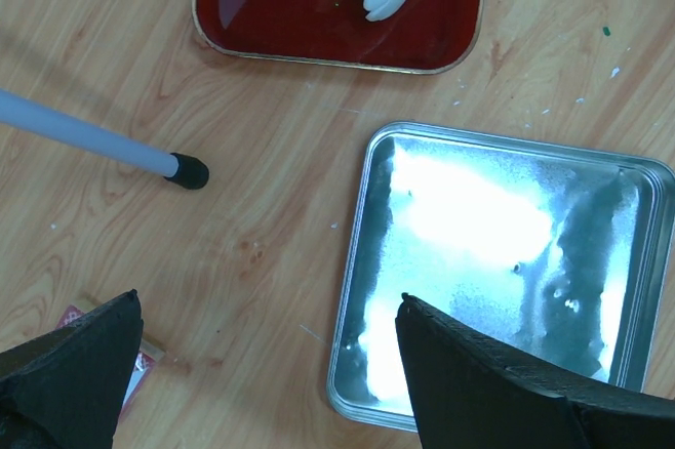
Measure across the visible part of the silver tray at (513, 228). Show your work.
Real span ≈ 18.8 cm
Opposite edges: (347, 264), (656, 315)
Apparent span = √((656 − 347)² + (315 − 264)²) = 313 px
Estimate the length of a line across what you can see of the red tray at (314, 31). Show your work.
Real span ≈ 15.9 cm
Opposite edges: (204, 36), (475, 36)
Apparent span = 475 − 204 = 271 px
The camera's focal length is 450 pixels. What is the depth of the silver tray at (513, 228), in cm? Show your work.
Distance from the camera = focal length × real span ÷ apparent span = 450 × 18.8 ÷ 313 = 27.0 cm
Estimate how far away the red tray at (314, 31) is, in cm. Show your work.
Distance from the camera = focal length × real span ÷ apparent span = 450 × 15.9 ÷ 271 = 26.4 cm
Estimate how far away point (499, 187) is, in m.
0.272
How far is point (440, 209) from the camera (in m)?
0.275
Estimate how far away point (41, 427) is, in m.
0.083
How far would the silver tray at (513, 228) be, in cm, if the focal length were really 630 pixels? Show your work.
Distance from the camera = focal length × real span ÷ apparent span = 630 × 18.8 ÷ 313 = 37.8 cm
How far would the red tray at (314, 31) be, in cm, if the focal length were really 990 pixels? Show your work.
Distance from the camera = focal length × real span ÷ apparent span = 990 × 15.9 ÷ 271 = 58.1 cm
